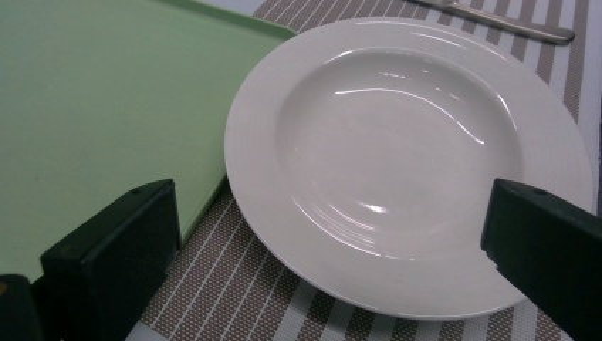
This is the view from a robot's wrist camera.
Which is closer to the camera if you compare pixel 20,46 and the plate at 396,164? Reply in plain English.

The nearer to the camera, of pixel 20,46 and the plate at 396,164, is the plate at 396,164.

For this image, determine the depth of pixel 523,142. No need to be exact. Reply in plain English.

From the lens, pixel 523,142 is about 19 cm away.

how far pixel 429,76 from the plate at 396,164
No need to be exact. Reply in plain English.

The plate at 396,164 lies at a distance from pixel 429,76 of about 8 cm.

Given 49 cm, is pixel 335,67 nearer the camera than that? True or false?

True

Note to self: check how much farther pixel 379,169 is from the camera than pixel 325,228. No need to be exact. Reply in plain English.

Pixel 379,169 is farther from the camera than pixel 325,228 by 3 cm.

